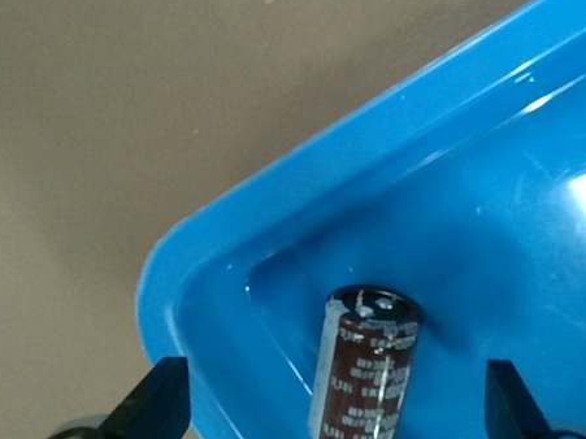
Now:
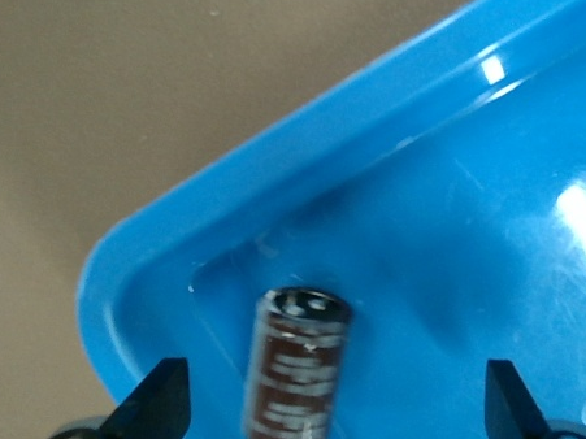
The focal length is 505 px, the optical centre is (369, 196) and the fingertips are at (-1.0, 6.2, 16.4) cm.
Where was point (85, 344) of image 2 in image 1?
[145, 345]
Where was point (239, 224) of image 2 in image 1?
[295, 224]
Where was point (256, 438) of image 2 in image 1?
out of view
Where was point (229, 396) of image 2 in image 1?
[292, 399]
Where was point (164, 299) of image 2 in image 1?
[223, 299]
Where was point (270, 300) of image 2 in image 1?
[340, 301]
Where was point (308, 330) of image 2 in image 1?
[380, 331]
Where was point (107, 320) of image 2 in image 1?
[168, 320]
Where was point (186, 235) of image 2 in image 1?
[245, 235]
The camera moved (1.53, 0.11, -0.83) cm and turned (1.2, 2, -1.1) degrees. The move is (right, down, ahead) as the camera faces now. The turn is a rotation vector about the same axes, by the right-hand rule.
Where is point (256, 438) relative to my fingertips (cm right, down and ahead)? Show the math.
Same point in image 1: out of view, so can't triangulate
Estimated depth ≈ 15.3 cm
Right of the camera = (x − centre x) × depth ÷ focal length = (256 − 369) × 15.3 ÷ 505 = -3.4 cm
Down from the camera = (y − centre y) × depth ÷ focal length = (438 − 196) × 15.3 ÷ 505 = 7.3 cm
From the fingertips = (right, down, depth) − fingertips = (-3.4, 7.3, 15.3) − (-1.0, 6.2, 16.4) = (-2.4, 1.1, -1.1) cm
Is that point where the fingertips would close? maybe
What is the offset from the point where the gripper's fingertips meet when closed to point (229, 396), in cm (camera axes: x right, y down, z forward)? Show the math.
Same point in image 1: (292, 399)
Lens distortion: small
Corrected for the turn = (292, 399) rotated by (-1.2, -2, 1.1) degrees = (269, 411)
Disparity in x = 269 − 229 = 40 px
Pixels from centre = 269 − 369 = -100 px
Depth = (focal length × move right − pixels from centre × move ahead) ÷ disparity = (505 × 1.53 − (-100) × (-0.83)) ÷ 40 = (772.65 − 83) ÷ 40 = 689.65 ÷ 40 = 17.2 cm
Right of the camera = (x − centre x) × depth ÷ focal length = (229 − 369) × 17.2 ÷ 505 = -4.8 cm
Down from the camera = (y − centre y) × depth ÷ focal length = (396 − 196) × 17.2 ÷ 505 = 6.8 cm
From the fingertips = (right, down, depth) − fingertips = (-4.8, 6.8, 17.2) − (-1.0, 6.2, 16.4) = (-3.8, 0.6, 0.8) cm
Is that point where the fingertips would close? maybe
